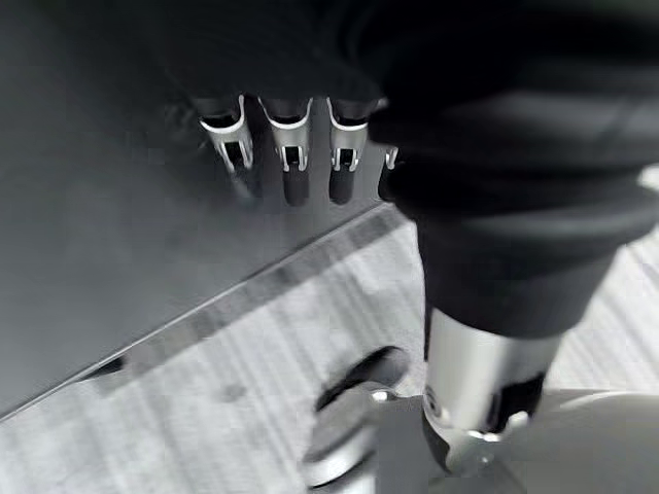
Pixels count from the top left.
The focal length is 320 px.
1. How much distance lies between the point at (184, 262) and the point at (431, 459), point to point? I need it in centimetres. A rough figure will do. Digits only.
18
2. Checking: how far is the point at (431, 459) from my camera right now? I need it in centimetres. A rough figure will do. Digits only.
16
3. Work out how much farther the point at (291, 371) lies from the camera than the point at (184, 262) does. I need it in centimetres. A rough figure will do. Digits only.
40
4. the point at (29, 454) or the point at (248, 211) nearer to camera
point at (248, 211)
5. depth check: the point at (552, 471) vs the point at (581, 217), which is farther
point at (552, 471)
